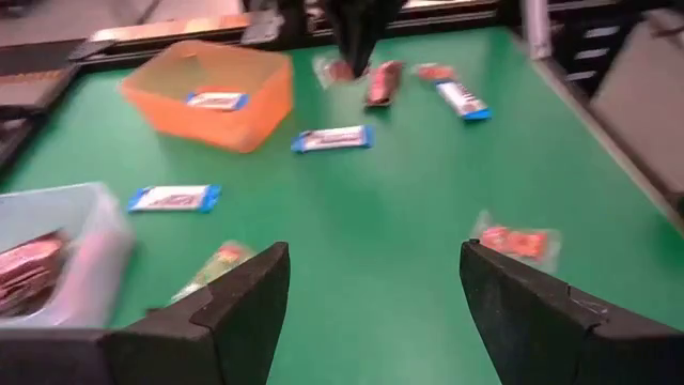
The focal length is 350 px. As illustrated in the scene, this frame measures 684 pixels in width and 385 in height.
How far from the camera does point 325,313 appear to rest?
0.284 metres

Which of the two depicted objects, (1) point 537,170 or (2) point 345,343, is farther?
(1) point 537,170

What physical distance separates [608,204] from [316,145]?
307 mm

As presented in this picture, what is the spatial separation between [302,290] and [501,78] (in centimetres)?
39.8

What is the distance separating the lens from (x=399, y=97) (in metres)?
0.466

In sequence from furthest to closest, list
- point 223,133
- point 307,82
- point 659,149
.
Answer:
point 659,149, point 307,82, point 223,133

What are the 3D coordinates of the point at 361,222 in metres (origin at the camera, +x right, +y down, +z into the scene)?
(0.016, 0.026, 0.339)

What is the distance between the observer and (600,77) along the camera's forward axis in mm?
656

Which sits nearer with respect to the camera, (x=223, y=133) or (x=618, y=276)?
(x=618, y=276)

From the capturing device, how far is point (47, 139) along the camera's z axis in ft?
1.515

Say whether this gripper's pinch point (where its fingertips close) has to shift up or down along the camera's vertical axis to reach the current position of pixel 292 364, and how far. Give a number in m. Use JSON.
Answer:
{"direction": "down", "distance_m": 0.108}

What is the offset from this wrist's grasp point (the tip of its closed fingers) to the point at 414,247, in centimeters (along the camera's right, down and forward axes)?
(5.3, 2.8, 20.8)

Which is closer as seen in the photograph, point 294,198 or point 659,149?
point 294,198

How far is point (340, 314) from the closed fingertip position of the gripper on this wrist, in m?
0.190

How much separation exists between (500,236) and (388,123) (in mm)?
197

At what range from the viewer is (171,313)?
63 mm

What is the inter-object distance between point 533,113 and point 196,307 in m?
0.465

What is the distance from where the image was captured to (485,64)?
50.7 cm

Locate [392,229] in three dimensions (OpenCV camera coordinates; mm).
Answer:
(46, 32, 332)

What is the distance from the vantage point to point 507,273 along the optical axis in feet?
0.268

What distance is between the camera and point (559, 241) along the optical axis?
0.310 meters

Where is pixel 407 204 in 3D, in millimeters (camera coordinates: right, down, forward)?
(63, 9, 349)

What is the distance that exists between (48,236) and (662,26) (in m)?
3.008

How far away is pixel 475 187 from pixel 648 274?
15.7cm

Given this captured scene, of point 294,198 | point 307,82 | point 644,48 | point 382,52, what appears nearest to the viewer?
point 294,198

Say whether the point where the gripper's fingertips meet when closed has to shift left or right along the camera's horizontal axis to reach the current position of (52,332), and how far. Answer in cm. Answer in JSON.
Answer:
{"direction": "left", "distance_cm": 4.1}

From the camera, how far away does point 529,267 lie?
8.6cm
